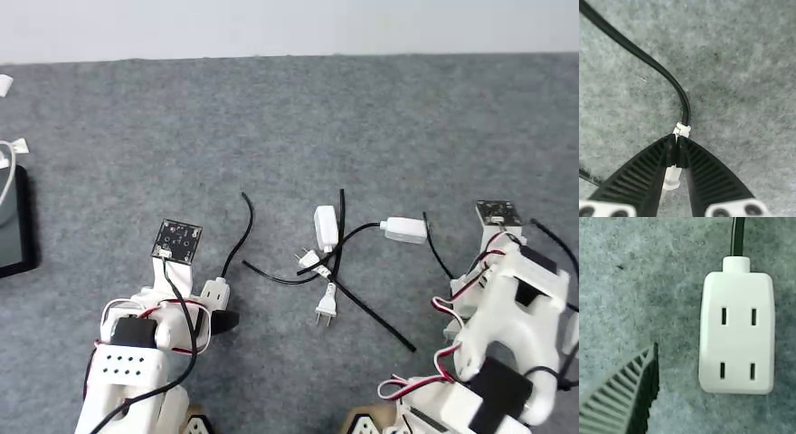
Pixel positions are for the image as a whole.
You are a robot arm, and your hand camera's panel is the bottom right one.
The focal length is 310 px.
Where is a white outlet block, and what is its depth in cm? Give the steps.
Pixel: (737, 334)
Opposite edges: (735, 394), (739, 256)
Apparent size = sqrt((739 - 735)**2 + (394 - 256)**2) = 138 px
Actual size ~ 5.2 cm
Depth = focal length * actual size / apparent size = 310 * 5.2 / 138 = 11.7 cm
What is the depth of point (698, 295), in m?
0.144
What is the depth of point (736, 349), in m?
0.116
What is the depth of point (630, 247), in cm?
14.6
